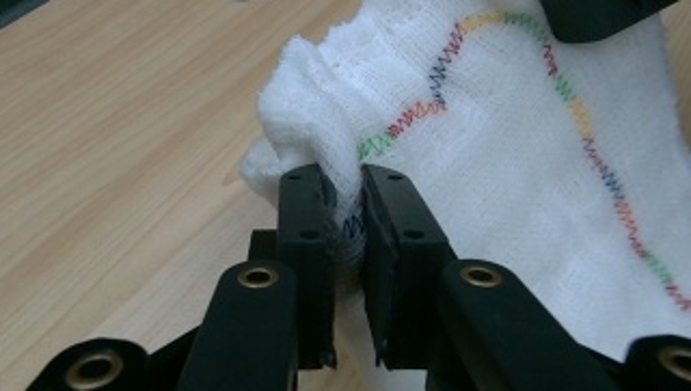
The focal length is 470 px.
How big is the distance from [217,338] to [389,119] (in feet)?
0.230

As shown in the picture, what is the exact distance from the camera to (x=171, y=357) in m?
0.067

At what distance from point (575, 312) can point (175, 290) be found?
0.133 meters

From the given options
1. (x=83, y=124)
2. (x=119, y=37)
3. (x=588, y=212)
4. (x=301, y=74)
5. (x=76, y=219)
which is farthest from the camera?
(x=119, y=37)

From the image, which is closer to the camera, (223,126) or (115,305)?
(115,305)

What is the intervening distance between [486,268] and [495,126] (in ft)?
0.197

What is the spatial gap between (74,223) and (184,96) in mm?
82

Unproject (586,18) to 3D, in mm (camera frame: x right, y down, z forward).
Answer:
(55, -41, 114)

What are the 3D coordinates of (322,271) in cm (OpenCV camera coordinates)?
(-0.4, 1.3, 7.7)

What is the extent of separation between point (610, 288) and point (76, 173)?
0.210 metres

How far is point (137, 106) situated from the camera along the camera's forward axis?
0.743ft

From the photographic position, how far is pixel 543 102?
0.437 feet

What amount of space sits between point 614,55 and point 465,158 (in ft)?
0.206

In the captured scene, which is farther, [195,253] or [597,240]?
[195,253]

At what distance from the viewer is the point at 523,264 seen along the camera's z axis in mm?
125

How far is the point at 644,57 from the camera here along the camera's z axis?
152 mm

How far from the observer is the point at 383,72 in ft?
0.389

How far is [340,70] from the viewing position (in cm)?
11.9

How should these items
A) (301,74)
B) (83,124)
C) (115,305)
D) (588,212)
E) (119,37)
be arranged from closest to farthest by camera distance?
(301,74) < (588,212) < (115,305) < (83,124) < (119,37)

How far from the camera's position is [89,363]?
5.8 centimetres

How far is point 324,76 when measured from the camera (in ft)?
0.375

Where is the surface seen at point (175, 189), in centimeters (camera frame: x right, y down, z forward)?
(-7.4, -0.3, 19.9)

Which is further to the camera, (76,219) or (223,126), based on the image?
(223,126)
